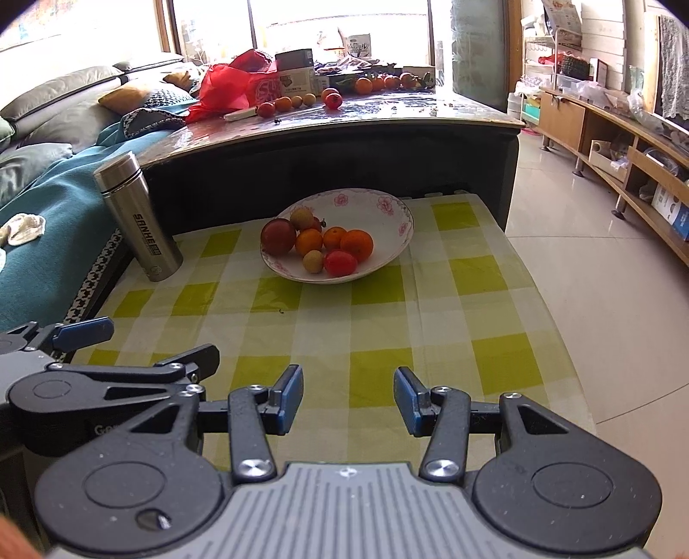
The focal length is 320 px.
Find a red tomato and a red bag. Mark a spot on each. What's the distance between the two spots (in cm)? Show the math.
Red tomato: pixel (340, 262), depth ≈ 33.4 cm
Red bag: pixel (231, 90), depth ≈ 56.4 cm
Offset in the image plane ≈ 48.8 cm
Depth offset = 56.4 - 33.4 = 23.0 cm
Total distance = √(offset in the image plane² + depth offset²) = √(48.8² + 23.0²) = 53.9 cm
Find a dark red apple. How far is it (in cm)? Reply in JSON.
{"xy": [278, 235], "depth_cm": 35.5}
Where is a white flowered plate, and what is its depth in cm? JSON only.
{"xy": [387, 210], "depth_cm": 40.2}
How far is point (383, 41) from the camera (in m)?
1.99
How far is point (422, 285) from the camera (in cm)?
33.5
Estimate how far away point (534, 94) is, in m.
1.48
